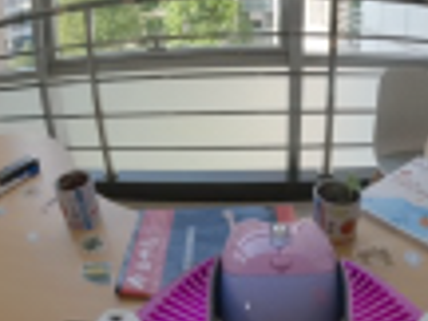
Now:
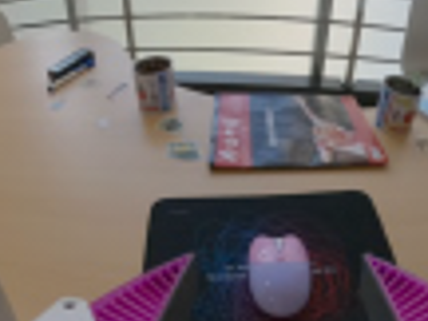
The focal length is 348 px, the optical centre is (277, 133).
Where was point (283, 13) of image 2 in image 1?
[252, 106]
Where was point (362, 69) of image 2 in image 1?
[339, 157]
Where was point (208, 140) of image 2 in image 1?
[121, 263]
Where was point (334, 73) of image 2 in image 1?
[311, 164]
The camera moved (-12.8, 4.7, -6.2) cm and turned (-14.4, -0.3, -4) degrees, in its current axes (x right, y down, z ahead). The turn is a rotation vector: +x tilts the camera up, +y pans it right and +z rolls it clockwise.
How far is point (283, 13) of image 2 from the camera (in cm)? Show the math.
Same point in image 1: (252, 106)
Lens distortion: too large to triangulate
Estimated depth ≈ 184.9 cm
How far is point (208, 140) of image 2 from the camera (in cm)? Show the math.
Same point in image 1: (121, 263)
Lens distortion: too large to triangulate
Estimated depth ≈ 55.8 cm
